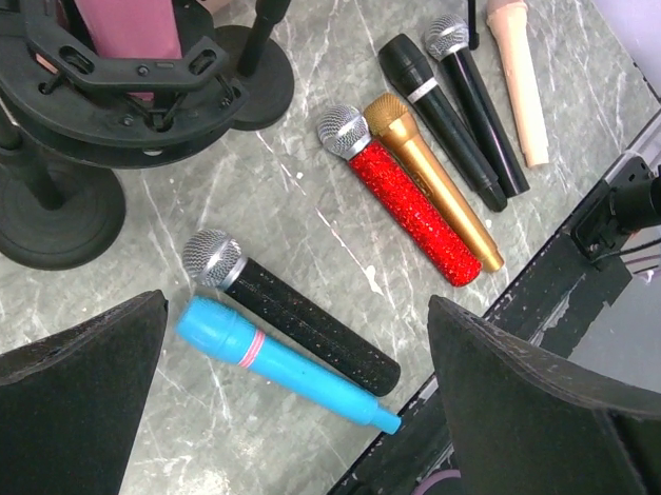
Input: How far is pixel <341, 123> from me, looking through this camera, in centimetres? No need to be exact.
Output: 45 cm.
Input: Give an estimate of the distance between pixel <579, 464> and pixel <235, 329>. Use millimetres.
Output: 337 mm.
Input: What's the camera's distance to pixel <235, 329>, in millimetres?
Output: 380 mm.
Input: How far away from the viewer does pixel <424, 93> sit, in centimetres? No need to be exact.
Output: 51 cm.
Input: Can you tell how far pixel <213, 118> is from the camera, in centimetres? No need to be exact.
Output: 16 cm.
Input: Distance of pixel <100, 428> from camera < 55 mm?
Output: No.
